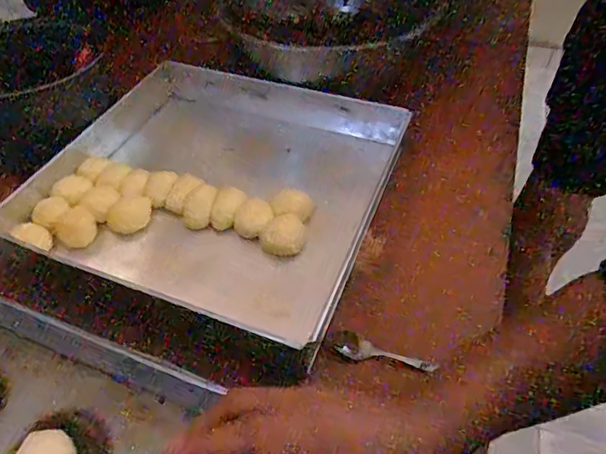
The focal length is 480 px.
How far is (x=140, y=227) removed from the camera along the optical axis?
0.609 meters

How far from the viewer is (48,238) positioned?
1.892 feet

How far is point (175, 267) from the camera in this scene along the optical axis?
1.966 ft

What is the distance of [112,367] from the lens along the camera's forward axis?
17.35 inches

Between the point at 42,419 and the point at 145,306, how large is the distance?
5.28 inches

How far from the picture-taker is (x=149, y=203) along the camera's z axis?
0.620 metres

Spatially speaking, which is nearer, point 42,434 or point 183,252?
point 42,434

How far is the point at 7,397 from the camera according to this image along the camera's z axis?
0.428 m

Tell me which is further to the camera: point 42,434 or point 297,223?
point 297,223

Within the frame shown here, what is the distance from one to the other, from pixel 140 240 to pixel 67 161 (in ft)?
0.518

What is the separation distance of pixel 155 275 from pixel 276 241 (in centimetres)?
15.7

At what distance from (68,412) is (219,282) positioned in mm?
228

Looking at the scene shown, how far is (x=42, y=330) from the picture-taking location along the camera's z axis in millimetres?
442

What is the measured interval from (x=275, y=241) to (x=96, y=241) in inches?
8.98

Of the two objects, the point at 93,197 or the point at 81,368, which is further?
the point at 93,197

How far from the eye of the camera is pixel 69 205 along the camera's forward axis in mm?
599

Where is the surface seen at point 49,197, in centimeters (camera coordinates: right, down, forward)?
(-32.7, -3.7, 59.4)

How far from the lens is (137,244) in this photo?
602 millimetres

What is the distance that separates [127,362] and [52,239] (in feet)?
0.755

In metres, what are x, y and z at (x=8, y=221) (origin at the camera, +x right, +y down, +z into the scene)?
(-0.363, -0.007, 0.564)

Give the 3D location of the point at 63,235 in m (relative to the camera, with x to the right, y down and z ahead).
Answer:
(-0.302, 0.010, 0.584)
